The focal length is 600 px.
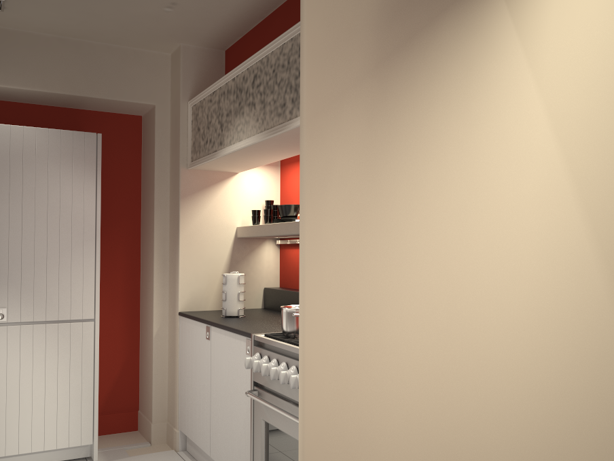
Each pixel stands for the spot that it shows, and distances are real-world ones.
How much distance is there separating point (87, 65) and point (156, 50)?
1.75 ft

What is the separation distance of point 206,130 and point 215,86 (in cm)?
33

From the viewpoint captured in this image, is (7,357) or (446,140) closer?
(446,140)

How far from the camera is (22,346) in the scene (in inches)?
153

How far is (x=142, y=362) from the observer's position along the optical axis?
15.9 feet

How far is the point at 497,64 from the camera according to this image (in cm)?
22

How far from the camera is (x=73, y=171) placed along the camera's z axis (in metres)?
4.07

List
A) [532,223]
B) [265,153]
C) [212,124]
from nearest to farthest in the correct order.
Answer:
1. [532,223]
2. [265,153]
3. [212,124]

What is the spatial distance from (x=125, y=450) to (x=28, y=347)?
112 cm

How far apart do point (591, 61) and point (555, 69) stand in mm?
13

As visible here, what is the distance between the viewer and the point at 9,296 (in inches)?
152

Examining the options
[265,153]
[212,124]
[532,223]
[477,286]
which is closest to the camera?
[532,223]

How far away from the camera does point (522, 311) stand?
207mm

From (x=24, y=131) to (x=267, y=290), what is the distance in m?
2.05

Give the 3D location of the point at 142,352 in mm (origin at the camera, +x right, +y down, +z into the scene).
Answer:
(-1334, 991, 4865)

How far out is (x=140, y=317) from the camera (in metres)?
4.95

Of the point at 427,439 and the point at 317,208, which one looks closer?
the point at 427,439

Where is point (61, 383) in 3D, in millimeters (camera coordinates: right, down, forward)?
(-1640, 1023, 3986)

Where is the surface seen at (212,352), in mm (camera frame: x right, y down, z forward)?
(-599, 771, 3790)

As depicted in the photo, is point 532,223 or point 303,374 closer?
point 532,223

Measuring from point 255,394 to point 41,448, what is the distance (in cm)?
176

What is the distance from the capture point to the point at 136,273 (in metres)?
4.97

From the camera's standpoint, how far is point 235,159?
4.01 m
